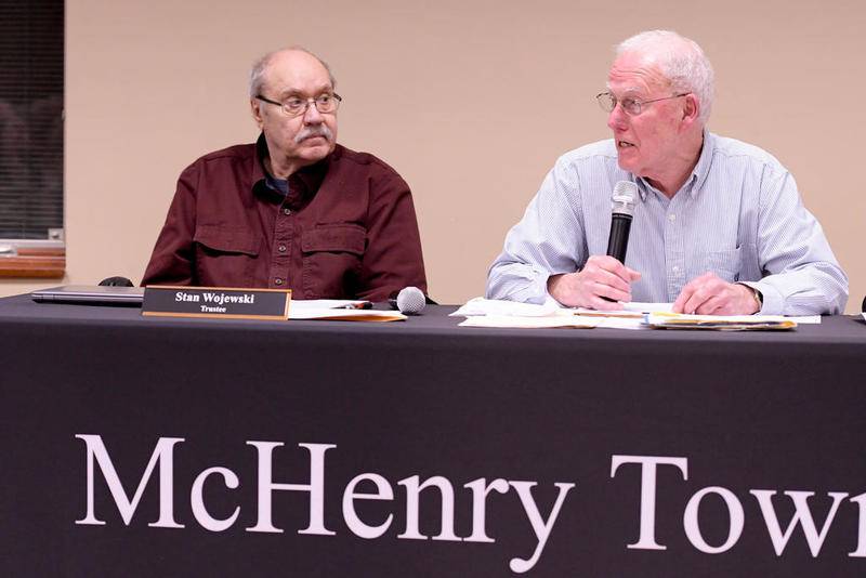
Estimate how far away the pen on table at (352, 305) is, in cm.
499.3
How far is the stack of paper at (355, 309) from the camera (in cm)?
484.7
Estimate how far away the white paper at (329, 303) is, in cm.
496.7
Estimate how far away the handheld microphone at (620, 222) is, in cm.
505.0
